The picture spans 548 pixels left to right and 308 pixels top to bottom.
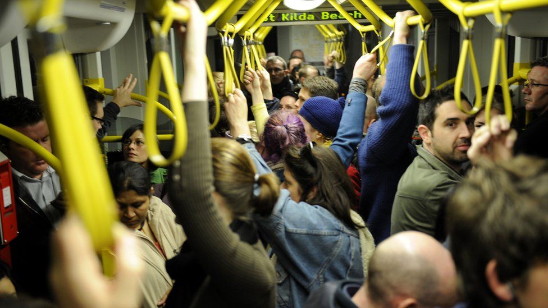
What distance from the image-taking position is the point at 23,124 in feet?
7.35

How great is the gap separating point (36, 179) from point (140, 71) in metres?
2.85

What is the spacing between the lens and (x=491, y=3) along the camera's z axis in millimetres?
1250

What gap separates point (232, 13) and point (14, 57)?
1951 millimetres

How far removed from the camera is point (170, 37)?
5801mm

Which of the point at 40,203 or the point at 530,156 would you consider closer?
the point at 530,156

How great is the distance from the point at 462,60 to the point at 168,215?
1.37 metres

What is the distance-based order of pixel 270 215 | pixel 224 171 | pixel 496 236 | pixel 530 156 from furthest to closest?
pixel 270 215
pixel 224 171
pixel 530 156
pixel 496 236

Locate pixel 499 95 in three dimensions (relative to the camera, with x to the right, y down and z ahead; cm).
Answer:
(122, -31, 292)

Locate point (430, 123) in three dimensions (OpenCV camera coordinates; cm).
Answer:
(60, -12, 207)

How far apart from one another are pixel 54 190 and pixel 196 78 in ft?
5.09

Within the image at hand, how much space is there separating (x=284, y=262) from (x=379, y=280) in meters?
0.52

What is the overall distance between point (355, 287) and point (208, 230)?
49 centimetres

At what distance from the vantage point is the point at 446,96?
2.05m

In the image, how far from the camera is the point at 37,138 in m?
2.30

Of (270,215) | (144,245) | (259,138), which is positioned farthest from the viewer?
(259,138)

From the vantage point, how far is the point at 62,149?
2.32 ft

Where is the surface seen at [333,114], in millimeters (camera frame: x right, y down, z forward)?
(306, -201, 2771)

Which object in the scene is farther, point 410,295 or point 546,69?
point 546,69

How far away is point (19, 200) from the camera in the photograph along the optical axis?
6.82 ft

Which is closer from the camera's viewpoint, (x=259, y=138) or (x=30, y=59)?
(x=259, y=138)

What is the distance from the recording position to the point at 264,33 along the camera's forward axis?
18.2 ft

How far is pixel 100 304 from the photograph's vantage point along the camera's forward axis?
678 millimetres
